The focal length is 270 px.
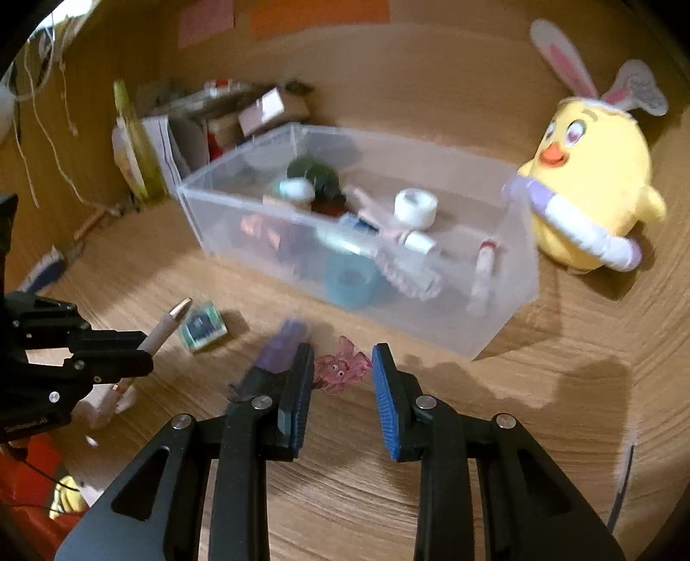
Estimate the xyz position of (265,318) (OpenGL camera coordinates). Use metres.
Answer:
(-0.055, -0.023, -0.189)

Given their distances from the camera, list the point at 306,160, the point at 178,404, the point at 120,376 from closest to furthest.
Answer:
the point at 120,376, the point at 178,404, the point at 306,160

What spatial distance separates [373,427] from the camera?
13.4 cm

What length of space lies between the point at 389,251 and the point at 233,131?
1.061 ft

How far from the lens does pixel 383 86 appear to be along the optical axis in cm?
26.8

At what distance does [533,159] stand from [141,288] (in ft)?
1.490

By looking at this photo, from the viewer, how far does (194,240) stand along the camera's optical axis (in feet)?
0.855

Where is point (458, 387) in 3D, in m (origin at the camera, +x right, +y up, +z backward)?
(0.073, -0.062, -0.145)

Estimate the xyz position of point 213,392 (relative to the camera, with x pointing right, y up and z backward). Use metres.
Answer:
(-0.083, -0.069, -0.150)

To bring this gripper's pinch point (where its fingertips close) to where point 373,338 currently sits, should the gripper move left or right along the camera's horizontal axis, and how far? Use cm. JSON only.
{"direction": "right", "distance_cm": 2.1}

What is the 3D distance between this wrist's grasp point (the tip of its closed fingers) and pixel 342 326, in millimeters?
53

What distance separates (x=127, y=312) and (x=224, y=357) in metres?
0.132

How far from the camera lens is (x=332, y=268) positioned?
0.160 metres

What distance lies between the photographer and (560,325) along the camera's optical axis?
16.5 centimetres

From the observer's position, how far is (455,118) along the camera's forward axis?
0.263 m

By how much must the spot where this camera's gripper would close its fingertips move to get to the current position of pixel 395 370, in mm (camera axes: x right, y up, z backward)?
(20, 5, 33)

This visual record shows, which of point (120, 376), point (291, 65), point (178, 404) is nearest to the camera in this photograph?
point (120, 376)

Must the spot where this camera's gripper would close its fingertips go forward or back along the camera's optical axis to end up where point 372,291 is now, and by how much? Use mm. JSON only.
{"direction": "forward", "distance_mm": 28}

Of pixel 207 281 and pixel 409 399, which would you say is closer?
pixel 409 399

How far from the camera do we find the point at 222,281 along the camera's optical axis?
21.6 cm

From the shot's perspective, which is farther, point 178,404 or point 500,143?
point 500,143

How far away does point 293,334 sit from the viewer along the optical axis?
17.1 cm

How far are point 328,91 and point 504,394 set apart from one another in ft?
1.296

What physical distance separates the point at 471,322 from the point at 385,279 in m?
0.053

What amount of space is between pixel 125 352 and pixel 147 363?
15 mm

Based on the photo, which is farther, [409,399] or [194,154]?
[194,154]

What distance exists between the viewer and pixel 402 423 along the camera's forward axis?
0.230ft
